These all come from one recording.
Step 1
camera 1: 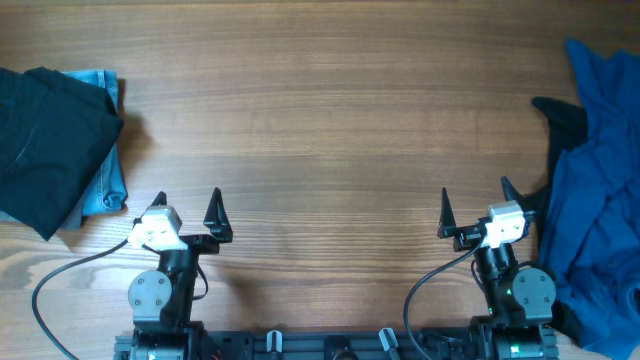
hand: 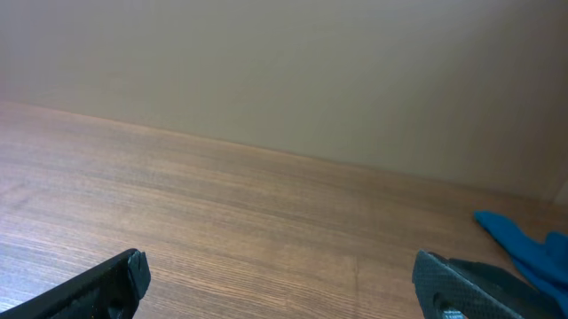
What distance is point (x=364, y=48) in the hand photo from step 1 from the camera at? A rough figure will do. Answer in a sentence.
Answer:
The camera is separated from point (x=364, y=48) in the hand photo from step 1 by 52 centimeters.
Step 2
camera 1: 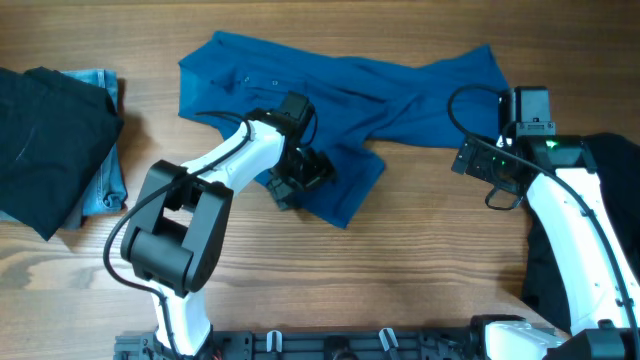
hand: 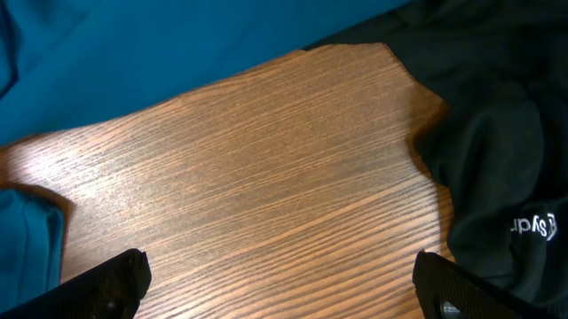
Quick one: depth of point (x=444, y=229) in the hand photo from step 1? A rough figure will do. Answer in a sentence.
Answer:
The range from the camera to point (x=444, y=229) in the hand photo from step 1 is 45 centimeters.
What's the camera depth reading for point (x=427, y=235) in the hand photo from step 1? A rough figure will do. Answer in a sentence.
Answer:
Relative to the camera, point (x=427, y=235) in the hand photo from step 1 sits at a depth of 43 centimeters.
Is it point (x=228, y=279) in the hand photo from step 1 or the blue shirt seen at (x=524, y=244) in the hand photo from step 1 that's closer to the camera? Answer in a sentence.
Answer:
From the camera's viewpoint, the closer of point (x=228, y=279) in the hand photo from step 1 and the blue shirt seen at (x=524, y=244) in the hand photo from step 1 is point (x=228, y=279) in the hand photo from step 1.
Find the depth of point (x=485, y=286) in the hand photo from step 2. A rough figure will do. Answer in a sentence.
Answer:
The distance from the camera to point (x=485, y=286) in the hand photo from step 2 is 7 centimeters.
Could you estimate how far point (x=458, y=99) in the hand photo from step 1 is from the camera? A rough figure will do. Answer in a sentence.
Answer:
The depth of point (x=458, y=99) in the hand photo from step 1 is 53 centimeters.
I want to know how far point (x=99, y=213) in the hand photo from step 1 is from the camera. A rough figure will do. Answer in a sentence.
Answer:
The estimated depth of point (x=99, y=213) in the hand photo from step 1 from the camera is 38 centimeters.
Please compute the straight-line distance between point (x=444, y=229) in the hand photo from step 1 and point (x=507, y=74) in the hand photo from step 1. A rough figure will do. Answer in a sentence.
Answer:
As the crow flies, point (x=444, y=229) in the hand photo from step 1 to point (x=507, y=74) in the hand photo from step 1 is 30 centimeters.
